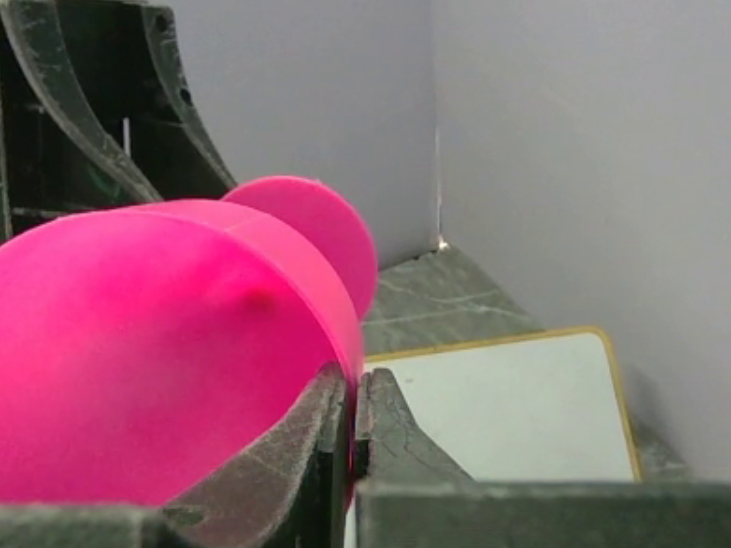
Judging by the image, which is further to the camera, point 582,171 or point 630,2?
point 582,171

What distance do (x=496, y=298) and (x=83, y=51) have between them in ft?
2.449

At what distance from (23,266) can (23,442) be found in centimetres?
3.6

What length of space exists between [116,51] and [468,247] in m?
0.765

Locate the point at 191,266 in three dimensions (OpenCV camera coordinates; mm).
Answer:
(-36, -2, 156)

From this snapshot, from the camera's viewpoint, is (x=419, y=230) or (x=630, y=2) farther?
(x=419, y=230)

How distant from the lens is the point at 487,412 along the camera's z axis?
2.295 feet

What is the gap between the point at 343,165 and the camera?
949mm

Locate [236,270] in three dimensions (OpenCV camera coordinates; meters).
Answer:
(-0.027, -0.001, 0.156)

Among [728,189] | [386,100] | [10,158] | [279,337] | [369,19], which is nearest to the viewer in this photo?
[279,337]

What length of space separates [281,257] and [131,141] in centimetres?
20.9

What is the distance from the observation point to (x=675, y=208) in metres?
0.648

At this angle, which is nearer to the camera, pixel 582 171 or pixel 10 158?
pixel 10 158

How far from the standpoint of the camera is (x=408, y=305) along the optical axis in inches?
38.38

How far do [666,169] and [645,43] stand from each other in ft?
0.358

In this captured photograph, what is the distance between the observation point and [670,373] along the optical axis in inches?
28.81

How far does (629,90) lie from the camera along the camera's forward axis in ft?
2.133

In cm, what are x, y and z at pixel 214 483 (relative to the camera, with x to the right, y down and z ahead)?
(-1.8, 2.4, 8.6)

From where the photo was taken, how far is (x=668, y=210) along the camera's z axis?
25.85 inches

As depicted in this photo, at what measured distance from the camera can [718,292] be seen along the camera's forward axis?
0.636 meters

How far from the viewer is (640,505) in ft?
0.113

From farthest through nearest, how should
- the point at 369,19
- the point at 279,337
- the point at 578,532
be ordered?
the point at 369,19 → the point at 279,337 → the point at 578,532

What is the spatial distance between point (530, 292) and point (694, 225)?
0.310m
